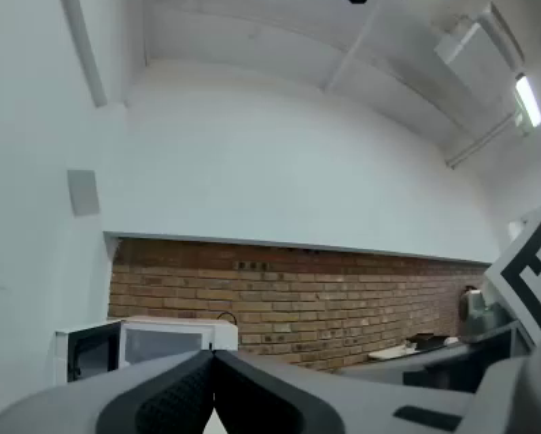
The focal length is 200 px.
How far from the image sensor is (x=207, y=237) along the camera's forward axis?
3.162 ft

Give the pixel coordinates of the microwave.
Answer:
[162, 343]

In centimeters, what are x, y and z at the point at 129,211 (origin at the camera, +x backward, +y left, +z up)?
(-84.3, 67.0, 4.7)

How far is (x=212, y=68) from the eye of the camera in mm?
1618

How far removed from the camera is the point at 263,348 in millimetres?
986

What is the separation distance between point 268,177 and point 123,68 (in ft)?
4.019

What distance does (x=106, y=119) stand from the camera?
3.109 ft

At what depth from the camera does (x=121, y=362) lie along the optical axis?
45.8cm

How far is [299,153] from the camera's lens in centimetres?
144.0

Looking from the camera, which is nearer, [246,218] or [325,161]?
[246,218]

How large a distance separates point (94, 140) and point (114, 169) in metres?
0.223

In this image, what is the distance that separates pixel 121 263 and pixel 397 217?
1941mm

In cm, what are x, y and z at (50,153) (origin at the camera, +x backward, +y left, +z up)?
(-52.6, 84.9, 31.2)

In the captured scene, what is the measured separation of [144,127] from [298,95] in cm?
134.5

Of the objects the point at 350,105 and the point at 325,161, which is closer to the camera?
the point at 325,161

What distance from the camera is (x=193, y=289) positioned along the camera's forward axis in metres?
0.981

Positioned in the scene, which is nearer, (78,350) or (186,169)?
(78,350)

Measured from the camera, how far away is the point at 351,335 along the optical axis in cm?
122.4
